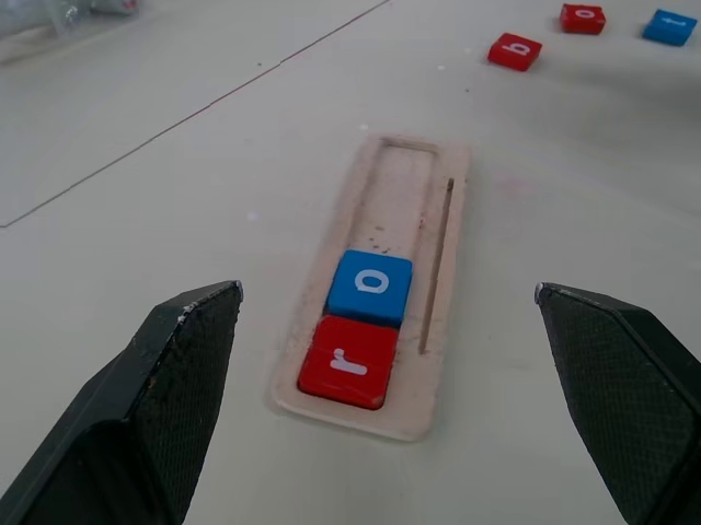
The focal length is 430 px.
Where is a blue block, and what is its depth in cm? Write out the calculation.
Pixel: (368, 292)
Edges: (334, 280), (407, 295)
Apparent size = √((407 − 334)² + (295 − 280)²) = 75 px
Physical size ≈ 3.0 cm
Distance from the camera = focal length × physical size / apparent size = 430 × 3.0 / 75 = 17.2 cm
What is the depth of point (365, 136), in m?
0.235
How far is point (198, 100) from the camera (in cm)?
25.7
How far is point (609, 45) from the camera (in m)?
0.314
